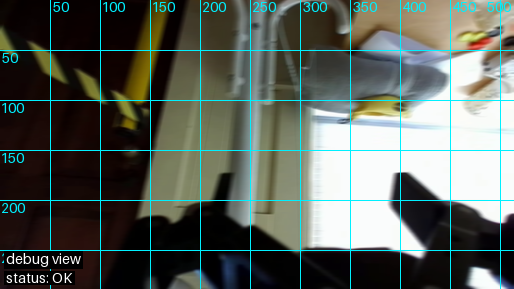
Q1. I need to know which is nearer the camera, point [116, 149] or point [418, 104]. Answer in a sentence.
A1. Point [418, 104] sits closer.

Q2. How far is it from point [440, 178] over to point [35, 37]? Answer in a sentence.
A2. I'd say 172.1 centimetres.

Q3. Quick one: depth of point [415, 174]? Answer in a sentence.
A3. Its depth is about 101.7 centimetres.

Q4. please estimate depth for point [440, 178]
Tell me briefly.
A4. Looks like 101.3 centimetres.

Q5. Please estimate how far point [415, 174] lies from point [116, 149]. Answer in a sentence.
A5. The distance is about 107.0 centimetres.

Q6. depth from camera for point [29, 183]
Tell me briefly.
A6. About 105.3 centimetres from the camera.

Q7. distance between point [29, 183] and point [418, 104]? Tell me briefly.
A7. approx 133.8 centimetres

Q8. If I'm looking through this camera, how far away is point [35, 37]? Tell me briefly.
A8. 128.6 centimetres.

